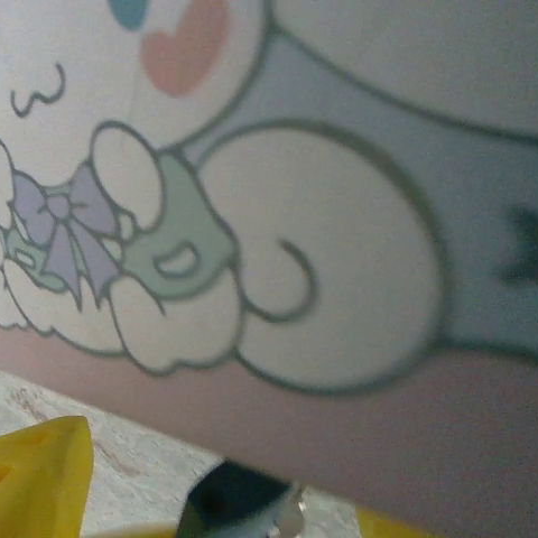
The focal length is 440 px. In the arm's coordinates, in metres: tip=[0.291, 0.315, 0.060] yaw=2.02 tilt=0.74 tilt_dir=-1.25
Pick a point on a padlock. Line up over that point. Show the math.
Padlock: pixel (232, 500)
Spot straight below the gripper: (321, 352)
Gap right in the picture ≈ 0.013 m (measured parallel to the ground, though from here the point appears left of the landing spot)
Gap up in the picture ≈ 0.000 m
Picture right, in the arm's axes = (cos(yaw), sin(yaw)) = (cos(2.02), sin(2.02)) = (-0.434, 0.901)
Picture up, in the arm's axes = (-sin(yaw), cos(yaw)) = (-0.901, -0.434)
Move = gap right * picture right + gap up * picture up = 0.013 * (-0.434, 0.901) + 0.000 * (-0.901, -0.434) = (-0.006, 0.012) m
Goal = tip + move = (0.291, 0.315) + (-0.006, 0.012) = (0.285, 0.327) m
Length of the move = sqrt((-0.006)^2 + 0.012^2) = 0.013 m
Lined up to begin with (within 0.02 m)? 0.013 < 0.02, so yes
